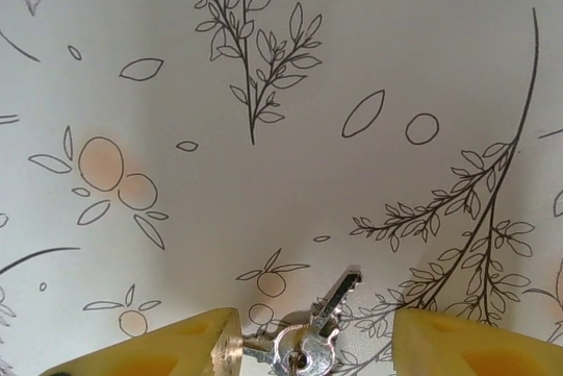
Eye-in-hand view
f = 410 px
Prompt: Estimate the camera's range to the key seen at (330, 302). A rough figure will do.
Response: That's 9 centimeters.

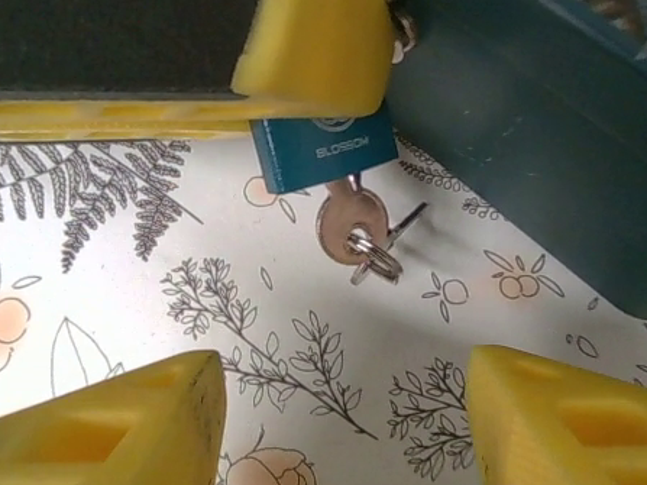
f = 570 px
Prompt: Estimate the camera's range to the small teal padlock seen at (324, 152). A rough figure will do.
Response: That's 9 centimeters.

